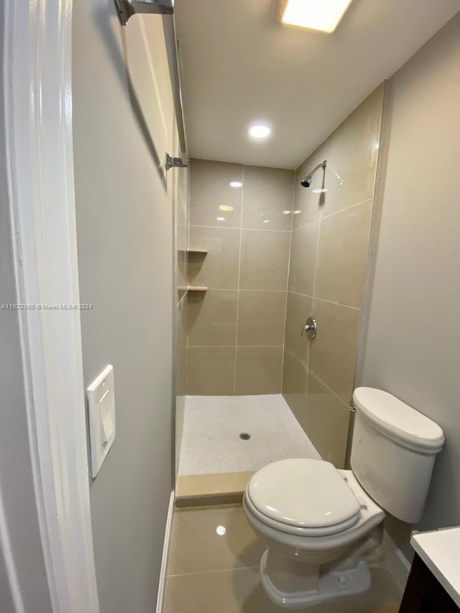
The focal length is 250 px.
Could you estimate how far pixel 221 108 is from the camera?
1446 mm

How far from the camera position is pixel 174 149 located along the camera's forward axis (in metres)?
1.17

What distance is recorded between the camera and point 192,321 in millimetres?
2373

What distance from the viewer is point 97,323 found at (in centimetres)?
39

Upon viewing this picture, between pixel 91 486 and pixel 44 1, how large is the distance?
56cm

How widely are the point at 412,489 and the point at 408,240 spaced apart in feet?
3.30

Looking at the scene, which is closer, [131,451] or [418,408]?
[131,451]

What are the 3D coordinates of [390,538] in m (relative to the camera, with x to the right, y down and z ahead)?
(0.77, 1.11, 1.18)

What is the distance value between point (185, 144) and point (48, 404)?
1941 millimetres

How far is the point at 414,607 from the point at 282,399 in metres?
1.95

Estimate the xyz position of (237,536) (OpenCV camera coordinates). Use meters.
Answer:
(0.04, 1.21, 1.30)

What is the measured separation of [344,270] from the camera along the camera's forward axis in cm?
151

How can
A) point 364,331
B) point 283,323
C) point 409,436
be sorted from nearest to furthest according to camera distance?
1. point 409,436
2. point 364,331
3. point 283,323

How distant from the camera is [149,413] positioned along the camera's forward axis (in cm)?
77

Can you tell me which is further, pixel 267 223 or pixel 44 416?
pixel 267 223

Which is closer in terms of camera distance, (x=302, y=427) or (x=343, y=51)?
(x=343, y=51)

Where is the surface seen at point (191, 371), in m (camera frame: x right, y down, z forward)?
(-0.38, 0.65, 2.45)

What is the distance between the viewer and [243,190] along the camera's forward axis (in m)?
2.24

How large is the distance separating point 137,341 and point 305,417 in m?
1.83

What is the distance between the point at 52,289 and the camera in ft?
0.80

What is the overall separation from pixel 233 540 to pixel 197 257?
1.96m

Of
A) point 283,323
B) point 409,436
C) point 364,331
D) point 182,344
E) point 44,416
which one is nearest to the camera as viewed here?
point 44,416

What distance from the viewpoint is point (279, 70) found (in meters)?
1.18
